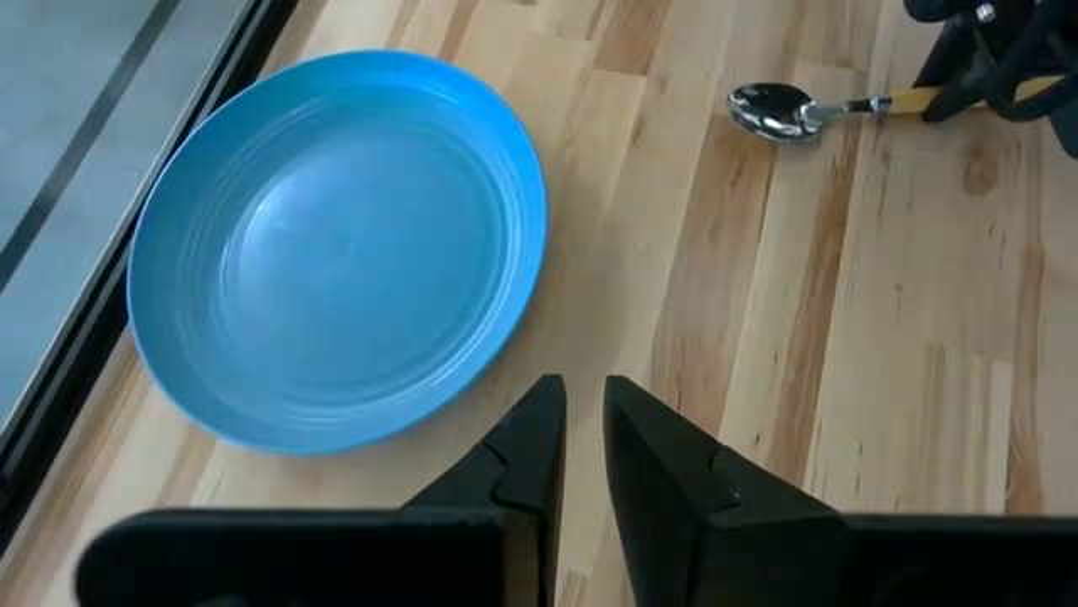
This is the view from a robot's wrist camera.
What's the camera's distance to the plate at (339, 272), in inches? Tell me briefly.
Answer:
The range from the camera to the plate at (339, 272) is 13.0 in.
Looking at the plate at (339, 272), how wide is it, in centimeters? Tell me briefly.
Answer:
The plate at (339, 272) has a width of 24.5 cm.
